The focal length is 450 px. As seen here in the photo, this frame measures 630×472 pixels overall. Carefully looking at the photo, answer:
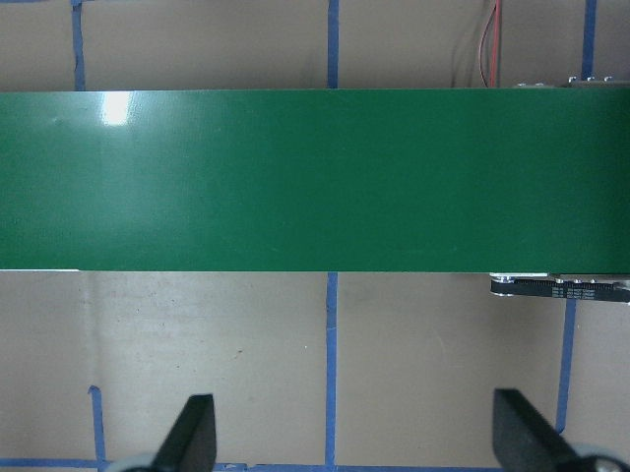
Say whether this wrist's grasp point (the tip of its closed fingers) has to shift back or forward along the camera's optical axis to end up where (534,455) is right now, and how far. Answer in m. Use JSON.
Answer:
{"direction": "back", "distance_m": 0.042}

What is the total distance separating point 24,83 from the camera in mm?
429

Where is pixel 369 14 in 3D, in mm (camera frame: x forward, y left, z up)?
(414, -44, 200)

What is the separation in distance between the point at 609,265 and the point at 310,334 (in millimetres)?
273

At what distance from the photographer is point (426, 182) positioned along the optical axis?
0.364m

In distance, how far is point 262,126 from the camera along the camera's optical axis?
0.362 m

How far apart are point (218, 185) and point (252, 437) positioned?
274 mm

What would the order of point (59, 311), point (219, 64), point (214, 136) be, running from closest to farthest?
point (214, 136), point (219, 64), point (59, 311)

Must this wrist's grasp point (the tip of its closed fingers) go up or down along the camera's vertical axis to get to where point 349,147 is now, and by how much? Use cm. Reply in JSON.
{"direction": "up", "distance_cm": 12.8}

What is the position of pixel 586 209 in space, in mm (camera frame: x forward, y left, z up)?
(366, -214, 19)

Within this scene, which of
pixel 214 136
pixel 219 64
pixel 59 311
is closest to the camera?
pixel 214 136

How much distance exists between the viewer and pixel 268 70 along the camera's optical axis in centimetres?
42.4

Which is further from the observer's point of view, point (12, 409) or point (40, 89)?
point (12, 409)

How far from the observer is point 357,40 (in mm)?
418

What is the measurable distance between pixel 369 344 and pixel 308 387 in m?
0.078

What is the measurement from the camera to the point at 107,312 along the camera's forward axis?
1.509ft

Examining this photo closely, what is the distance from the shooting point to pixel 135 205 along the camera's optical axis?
373 millimetres

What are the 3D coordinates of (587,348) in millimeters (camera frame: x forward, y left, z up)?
(453, -266, -116)

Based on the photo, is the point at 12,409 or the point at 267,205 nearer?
the point at 267,205

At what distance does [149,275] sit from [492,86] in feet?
1.236

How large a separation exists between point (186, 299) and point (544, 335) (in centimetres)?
36.0

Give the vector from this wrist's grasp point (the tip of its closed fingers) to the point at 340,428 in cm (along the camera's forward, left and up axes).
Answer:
(31.2, -0.9, -14.2)

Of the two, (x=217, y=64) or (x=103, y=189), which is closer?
(x=103, y=189)

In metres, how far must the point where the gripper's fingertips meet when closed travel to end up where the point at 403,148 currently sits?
0.244

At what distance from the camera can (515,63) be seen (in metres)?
0.418

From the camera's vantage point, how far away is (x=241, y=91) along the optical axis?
358 mm

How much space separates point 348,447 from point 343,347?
0.360 feet
